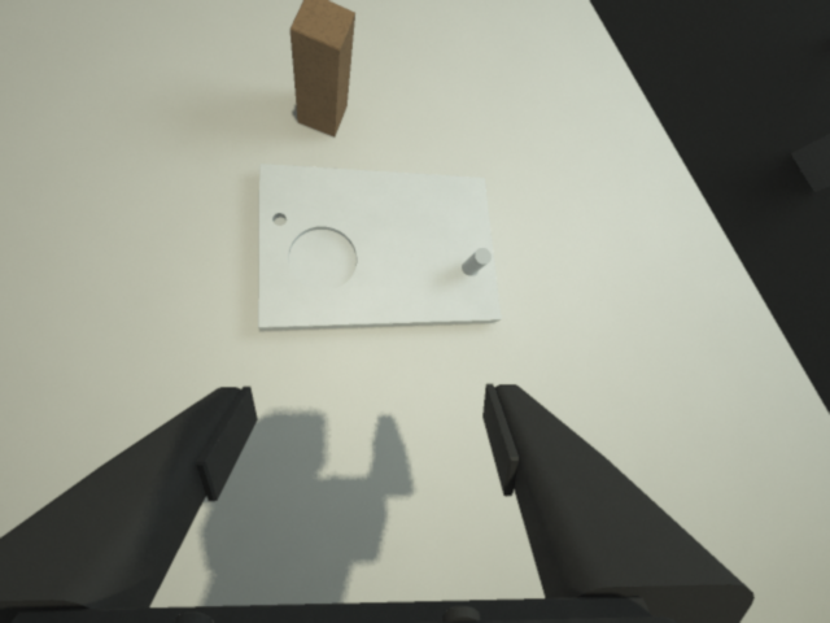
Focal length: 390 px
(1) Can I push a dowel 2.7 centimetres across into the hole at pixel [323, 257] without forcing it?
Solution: Yes.
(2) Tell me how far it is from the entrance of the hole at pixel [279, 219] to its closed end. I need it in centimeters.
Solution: 0.8
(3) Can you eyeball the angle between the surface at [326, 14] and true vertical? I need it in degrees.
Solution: 90
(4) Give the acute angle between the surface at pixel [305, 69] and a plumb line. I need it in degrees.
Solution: 0
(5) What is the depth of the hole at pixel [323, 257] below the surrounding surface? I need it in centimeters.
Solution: 0.6
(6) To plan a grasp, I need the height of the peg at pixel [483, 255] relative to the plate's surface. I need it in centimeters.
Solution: 2.9
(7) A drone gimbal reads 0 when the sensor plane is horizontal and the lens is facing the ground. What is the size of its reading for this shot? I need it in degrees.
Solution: 18
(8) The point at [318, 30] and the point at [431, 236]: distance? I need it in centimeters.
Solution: 15.7
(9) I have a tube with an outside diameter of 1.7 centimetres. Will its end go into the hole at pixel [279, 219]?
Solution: No.
